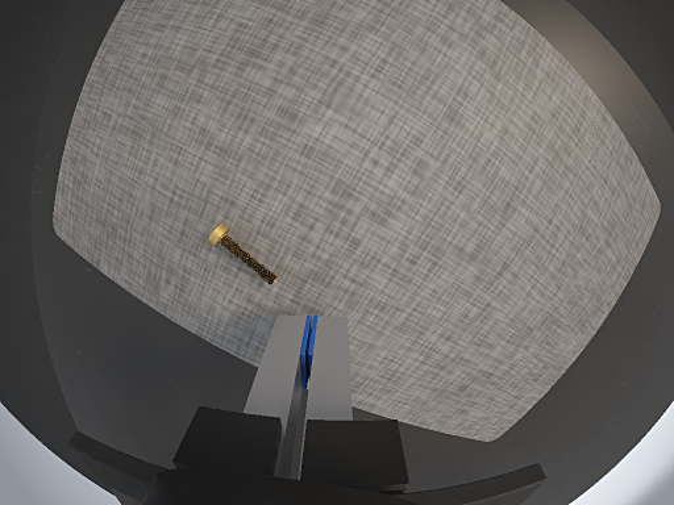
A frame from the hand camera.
Operator: How far apart are pixel 444,108 and the bolt at 232,246 in real space, point to point? No need to be exact.
Robot: approx. 12 centimeters
Operator: How far is pixel 444,108 from me, looking through this camera? No need to be exact.
Robot: approx. 11 centimeters
Operator: Determine whether pixel 469,59 is positioned farther from the camera than pixel 615,330.
Robot: no
Operator: Pixel 73,328 or the bolt at 232,246, farther from camera?
Robot: pixel 73,328
Operator: For this image, determine the depth of pixel 263,24. No need to be exact.
Robot: approx. 10 centimeters
Operator: does pixel 465,397 exceed 30 centimeters in distance from the camera
Robot: no
Operator: Compute the depth of pixel 568,466 in camera coordinates. No need to be exact.
Robot: approx. 24 centimeters
Operator: What is the Euclidean distance between pixel 615,330 and pixel 73,328? No need to be exact.
Robot: approx. 46 centimeters
